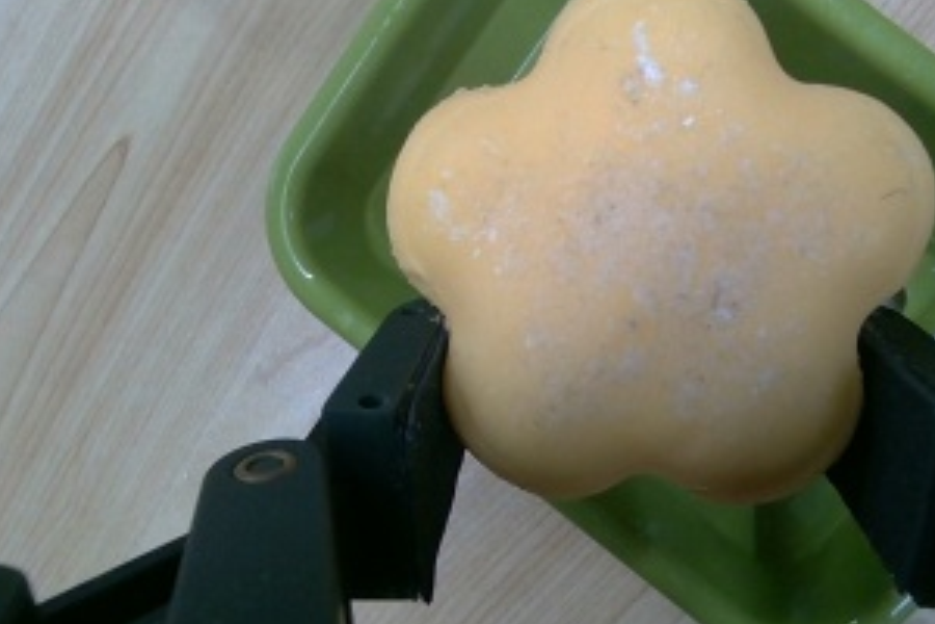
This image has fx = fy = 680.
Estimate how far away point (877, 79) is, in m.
0.10
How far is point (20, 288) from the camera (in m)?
0.17
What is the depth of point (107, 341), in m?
0.16
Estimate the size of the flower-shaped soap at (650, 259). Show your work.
Real size ≈ 6.2 cm
Opposite edges: (445, 103), (854, 414)
Size in pixels = sqrt((854 - 445)^2 + (414 - 103)^2) = 514 px
